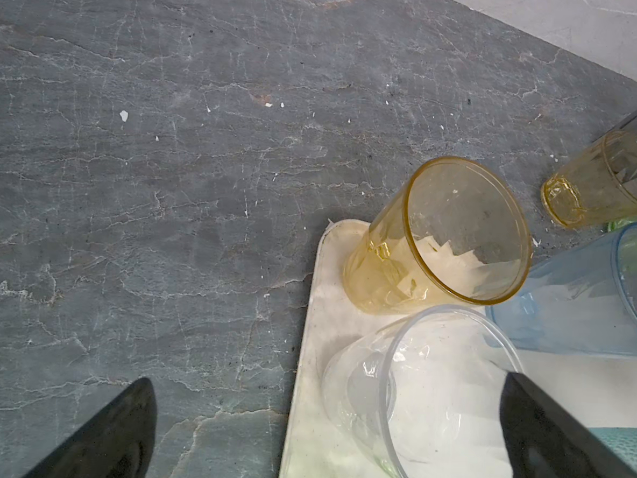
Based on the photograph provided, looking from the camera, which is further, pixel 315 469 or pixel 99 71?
pixel 99 71

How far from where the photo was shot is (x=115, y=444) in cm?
8.5

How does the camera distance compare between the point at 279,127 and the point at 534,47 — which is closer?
the point at 279,127

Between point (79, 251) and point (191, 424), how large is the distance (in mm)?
144

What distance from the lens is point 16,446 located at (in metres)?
0.243

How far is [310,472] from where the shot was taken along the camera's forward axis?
0.278 metres

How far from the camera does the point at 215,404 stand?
0.276m

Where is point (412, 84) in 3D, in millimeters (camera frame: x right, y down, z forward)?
(116, -178, 421)

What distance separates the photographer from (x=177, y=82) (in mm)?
340

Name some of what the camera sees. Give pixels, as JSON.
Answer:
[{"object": "clear glass", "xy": [429, 420]}]

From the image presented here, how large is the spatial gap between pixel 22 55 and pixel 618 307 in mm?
491

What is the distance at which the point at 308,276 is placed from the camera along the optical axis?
32.0 centimetres

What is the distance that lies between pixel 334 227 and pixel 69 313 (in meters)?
0.209

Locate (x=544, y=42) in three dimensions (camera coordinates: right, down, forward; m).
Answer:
(0.353, -0.287, 0.522)

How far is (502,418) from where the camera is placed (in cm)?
10.3

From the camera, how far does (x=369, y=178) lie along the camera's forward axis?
366 mm

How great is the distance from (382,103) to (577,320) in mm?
269

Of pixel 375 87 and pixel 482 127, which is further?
pixel 482 127
